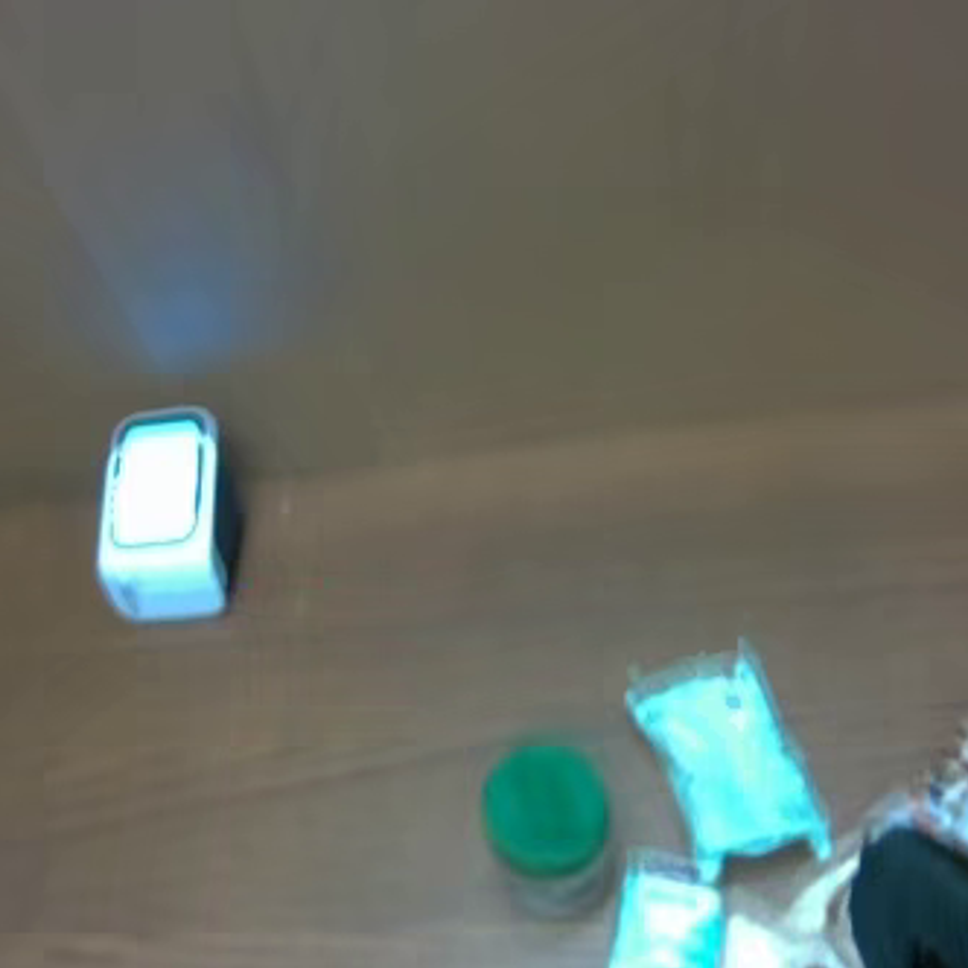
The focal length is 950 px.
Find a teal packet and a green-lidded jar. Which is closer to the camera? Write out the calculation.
Teal packet: at (704, 715), depth ~ 56.3 cm
Green-lidded jar: at (543, 791), depth ~ 49.0 cm
Depths: 49.0 < 56.3
Closer to the camera: green-lidded jar
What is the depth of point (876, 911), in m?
0.09
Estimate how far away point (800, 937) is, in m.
0.48
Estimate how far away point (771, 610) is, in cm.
62.2
